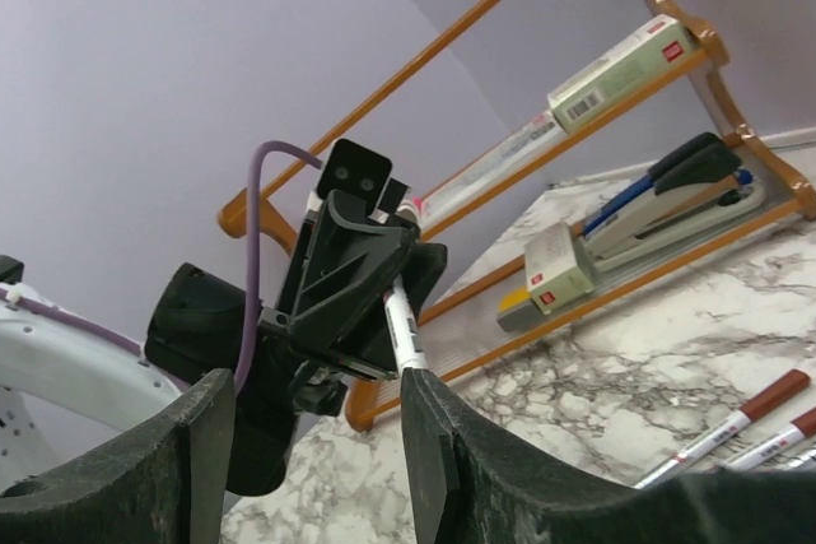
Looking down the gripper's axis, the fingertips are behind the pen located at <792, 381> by 95 mm.
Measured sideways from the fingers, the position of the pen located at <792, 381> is 281 mm right.
